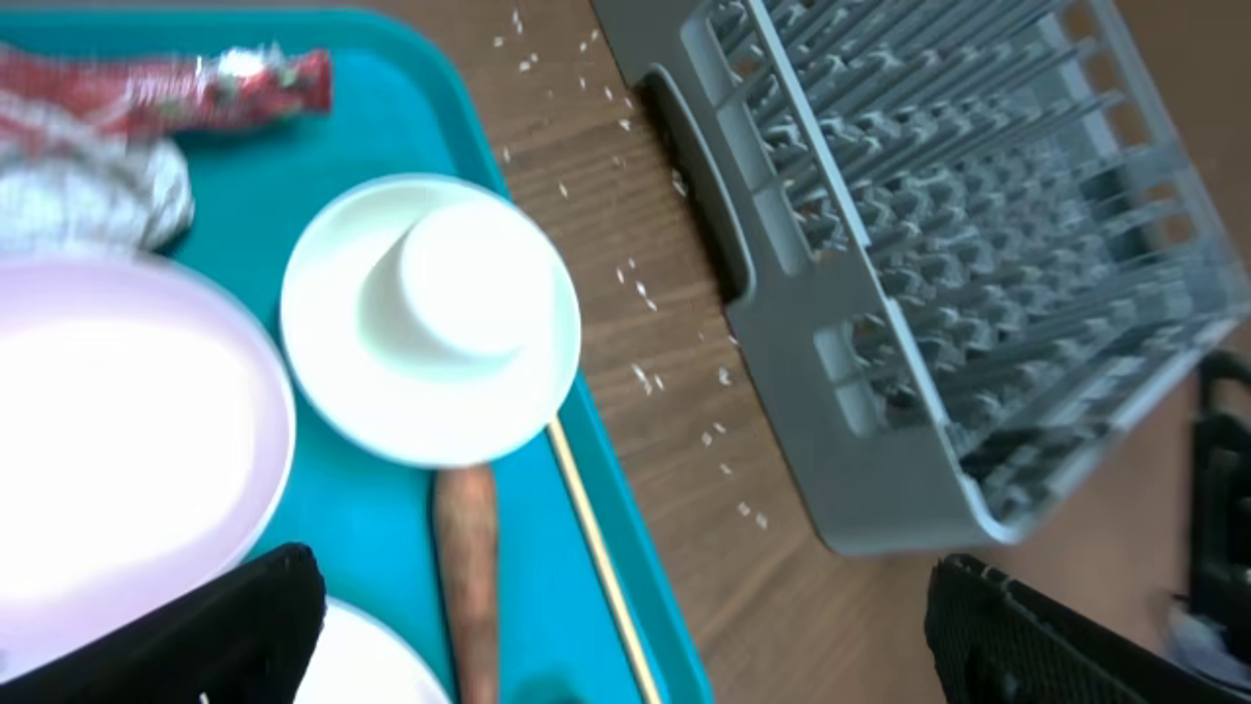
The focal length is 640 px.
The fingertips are 20.7 cm off the table.
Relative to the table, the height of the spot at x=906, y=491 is 6.6 cm.
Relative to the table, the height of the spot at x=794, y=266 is 5.7 cm.
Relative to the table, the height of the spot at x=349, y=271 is 4.6 cm.
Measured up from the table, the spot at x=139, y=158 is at 4.0 cm.
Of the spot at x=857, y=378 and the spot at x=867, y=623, the spot at x=867, y=623 is lower.
